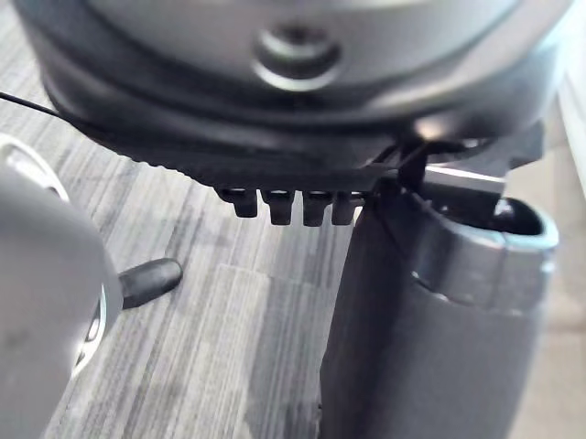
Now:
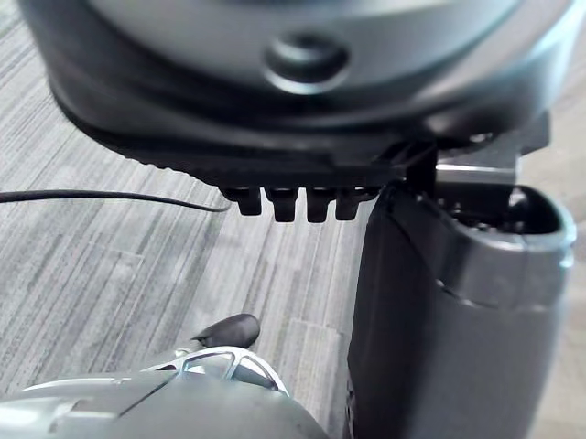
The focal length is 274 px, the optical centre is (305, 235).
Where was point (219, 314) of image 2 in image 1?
[134, 257]
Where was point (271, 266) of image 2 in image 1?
[194, 210]
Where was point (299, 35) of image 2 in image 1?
moved
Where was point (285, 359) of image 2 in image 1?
[208, 301]
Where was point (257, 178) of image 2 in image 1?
on the gripper
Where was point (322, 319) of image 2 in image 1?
[250, 263]
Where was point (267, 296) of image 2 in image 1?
[190, 240]
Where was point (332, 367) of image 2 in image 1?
[259, 308]
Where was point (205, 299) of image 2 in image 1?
[117, 241]
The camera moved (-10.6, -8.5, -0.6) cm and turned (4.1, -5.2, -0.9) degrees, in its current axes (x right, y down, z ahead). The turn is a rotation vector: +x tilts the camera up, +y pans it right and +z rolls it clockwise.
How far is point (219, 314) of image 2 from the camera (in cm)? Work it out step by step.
In image 1: (134, 257)
Lens distortion: small
Without the rotation = (134, 257) rotated by (-4.1, 5.2, 0.9) degrees = (165, 273)
Parallax in x = 165 - 219 = -54 px
Pixels from centre = 165 - 305 = -140 px
Depth = (focal length * move right - pixels from centre * move ahead) / parallax = (274 * (-10.6) - (-140) * (-0.6)) / (-54) = (-2904.4 - 84) / (-54) = -2988.4 / (-54) = 55.3 cm
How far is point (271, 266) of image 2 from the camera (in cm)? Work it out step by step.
In image 1: (194, 210)
Lens distortion: small
Without the rotation = (194, 210) rotated by (-4.1, 5.2, 0.9) degrees = (223, 229)
Parallax in x = 223 - 271 = -48 px
Pixels from centre = 223 - 305 = -82 px
Depth = (focal length * move right - pixels from centre * move ahead) / parallax = (274 * (-10.6) - (-82) * (-0.6)) / (-48) = (-2904.4 - 49.2) / (-48) = -2953.6 / (-48) = 61.5 cm
